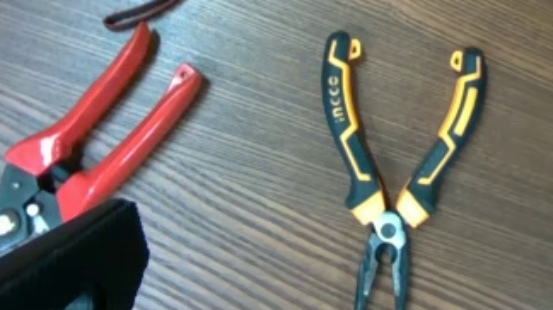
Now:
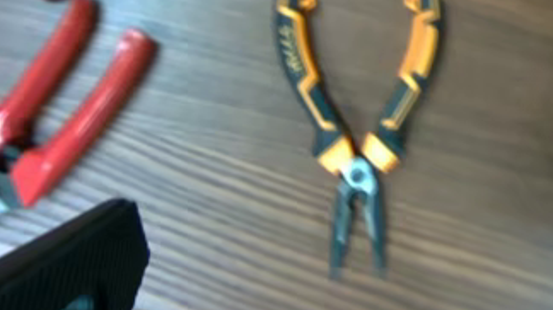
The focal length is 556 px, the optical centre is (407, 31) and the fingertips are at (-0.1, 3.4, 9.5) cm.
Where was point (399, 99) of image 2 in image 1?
[435, 157]
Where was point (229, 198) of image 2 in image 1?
[260, 239]
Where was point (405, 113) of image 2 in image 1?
[440, 171]
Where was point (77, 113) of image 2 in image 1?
[125, 140]
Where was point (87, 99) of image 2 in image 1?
[137, 128]
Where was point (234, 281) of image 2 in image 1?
out of view
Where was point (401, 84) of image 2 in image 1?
[440, 142]
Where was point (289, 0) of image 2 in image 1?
[339, 51]
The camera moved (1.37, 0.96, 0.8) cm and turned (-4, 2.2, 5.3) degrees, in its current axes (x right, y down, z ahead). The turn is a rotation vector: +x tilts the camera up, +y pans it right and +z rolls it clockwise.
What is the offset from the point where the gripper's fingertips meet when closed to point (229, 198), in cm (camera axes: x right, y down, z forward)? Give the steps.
Match in image 1: (260, 239)
Lens distortion: small
Without the rotation = (260, 239) rotated by (4, -2.2, -5.3) degrees = (259, 211)
Shift in x = 259 - 229 = 30 px
Pixels from centre = 259 - 407 = -148 px
Depth = (focal length · move right - pixels from centre · move ahead) / shift = (556 · 1.37 - (-148) · 0.8) / 30 = (761.72 - (-118.4)) / 30 = 880.12 / 30 = 29.3 cm
Right of the camera = (x - centre x) · depth / focal length = (229 - 407) · 29.3 / 556 = -9.4 cm
Down from the camera = (y - centre y) · depth / focal length = (198 - 31) · 29.3 / 556 = 8.8 cm
From the fingertips = (right, down, depth) - fingertips = (-9.4, 8.8, 29.3) - (-0.1, 3.4, 9.5) = (-9.3, 5.4, 19.8) cm
Would the fingertips close on that exact spot? no
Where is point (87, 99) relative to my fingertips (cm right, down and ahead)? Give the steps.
Match in image 1: (137, 128)
Lens distortion: small
Without the rotation = (137, 128) rotated by (4, -2.2, -5.3) degrees = (122, 116)
Shift in x = 122 - 87 = 35 px
Pixels from centre = 122 - 407 = -285 px
Depth = (focal length · move right - pixels from centre · move ahead) / shift = (556 · 1.37 - (-285) · 0.8) / 35 = (761.72 - (-228)) / 35 = 989.72 / 35 = 28.3 cm
Right of the camera = (x - centre x) · depth / focal length = (87 - 407) · 28.3 / 556 = -16.3 cm
Down from the camera = (y - centre y) · depth / focal length = (99 - 31) · 28.3 / 556 = 3.5 cm
From the fingertips = (right, down, depth) - fingertips = (-16.3, 3.5, 28.3) - (-0.1, 3.4, 9.5) = (-16.2, 0.1, 18.8) cm
Would the fingertips close on that exact spot? no
